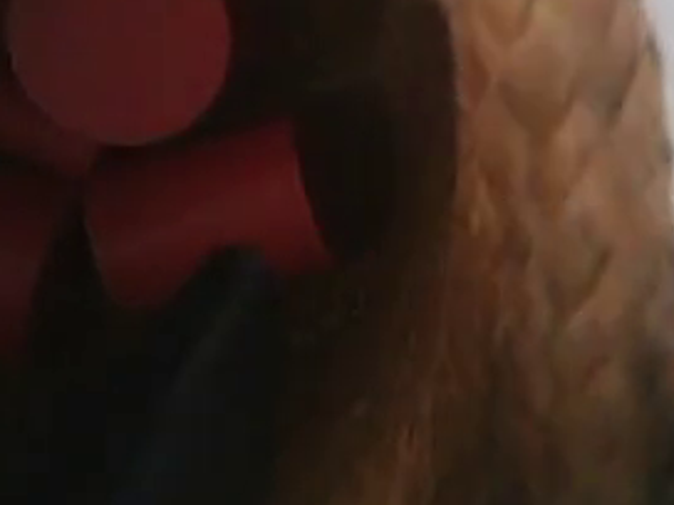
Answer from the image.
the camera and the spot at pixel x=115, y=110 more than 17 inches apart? No
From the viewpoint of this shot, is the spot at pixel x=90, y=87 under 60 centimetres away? Yes
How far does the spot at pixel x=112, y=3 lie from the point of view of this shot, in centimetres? Around 27.1 centimetres.
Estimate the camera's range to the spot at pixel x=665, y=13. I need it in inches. The depth is 13.4 inches.
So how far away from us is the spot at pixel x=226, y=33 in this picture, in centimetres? Estimated at 26.9 centimetres.
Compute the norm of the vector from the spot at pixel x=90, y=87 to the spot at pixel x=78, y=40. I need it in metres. Looks like 0.011 metres.
